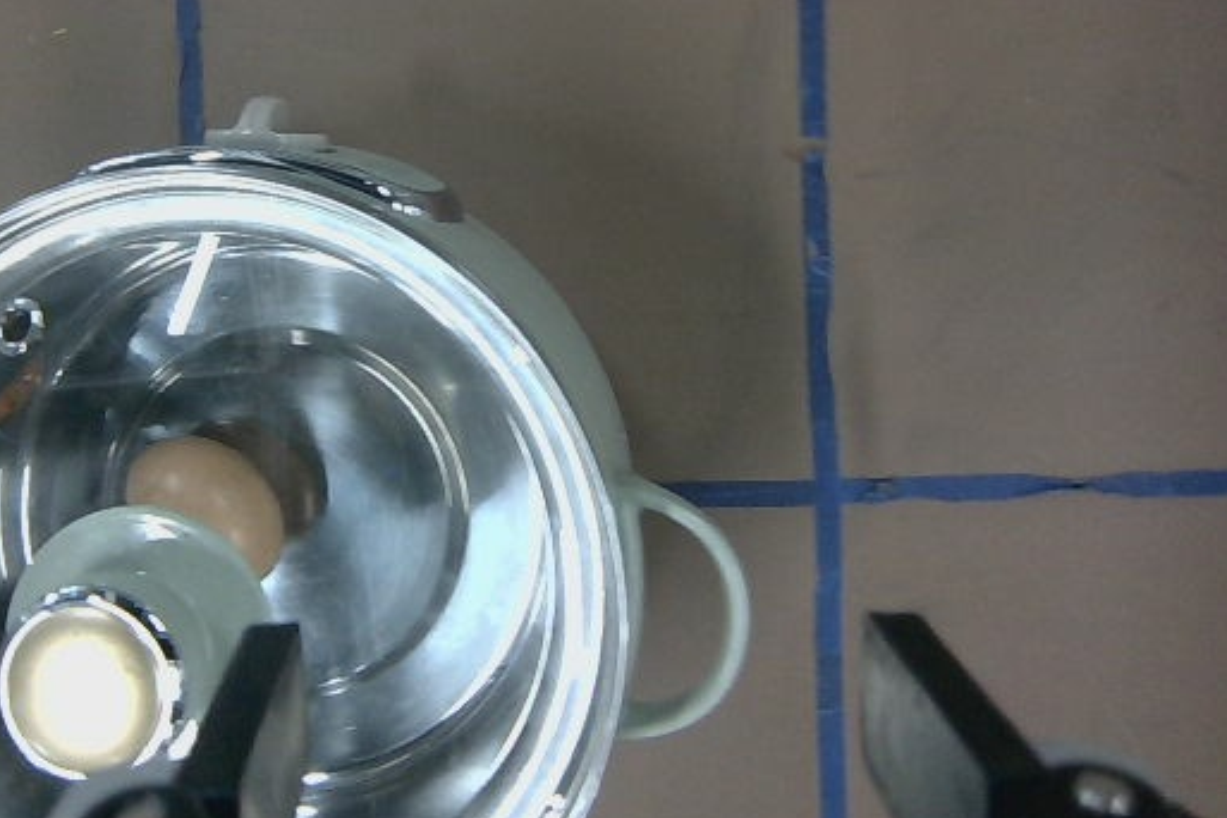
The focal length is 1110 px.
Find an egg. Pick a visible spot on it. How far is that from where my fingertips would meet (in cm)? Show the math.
Where the fingertips would meet: at (577, 659), depth ≈ 16.0 cm
Egg: at (199, 479), depth ≈ 36.5 cm
Ahead = object depth − fingertip depth = 36.5 − 16.0 = 20.5 cm
Right of the fingertips ≈ -10.9 cm
Down from the fingertips ≈ 1.5 cm
Total distance = √(ahead² + right² + down²) = √(20.5² + (-10.9)² + 1.5²) = 23.3 cm
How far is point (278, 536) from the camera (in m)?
0.38
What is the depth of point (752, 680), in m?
0.42
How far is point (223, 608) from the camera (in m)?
0.27
